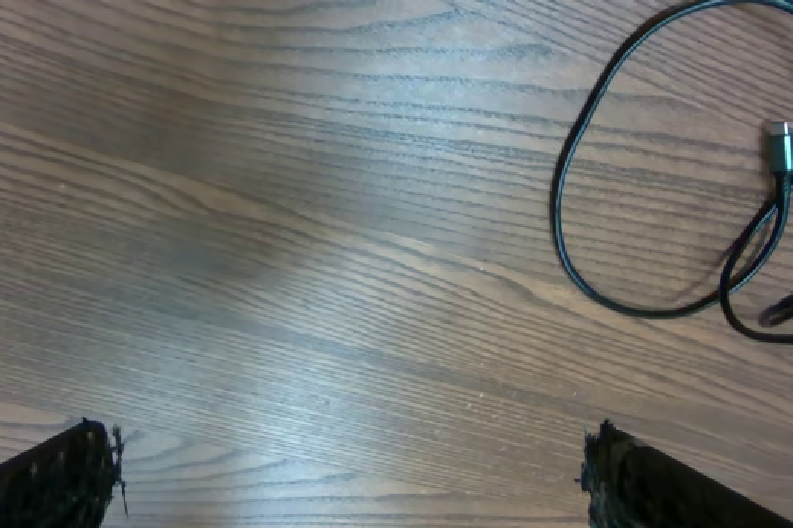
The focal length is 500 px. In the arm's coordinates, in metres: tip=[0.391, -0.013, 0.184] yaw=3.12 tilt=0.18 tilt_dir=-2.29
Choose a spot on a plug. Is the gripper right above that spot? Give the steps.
Plug: pixel (781, 145)
Spot straight below the gripper: (315, 230)
Offset right in the image ≈ 0.267 m
Offset up in the image ≈ 0.049 m
Image right, in the arm's axes = (cos(yaw), sin(yaw)) = (cos(3.12), sin(3.12)) = (-1.000, 0.022)
Image up, in the arm's axes = (-sin(yaw), cos(yaw)) = (-0.022, -1.000)
Move = offset right × image right + offset up × image up = 0.267 × (-1.000, 0.022) + 0.049 × (-0.022, -1.000) = (-0.268, -0.043) m
New position = tip + move = (0.391, -0.013) + (-0.268, -0.043) = (0.123, -0.056) m
Distance to move = √((-0.268)² + (-0.043)²) = 0.271 m
Lined up (within 0.02 m)? 0.271 ≥ 0.02, so no
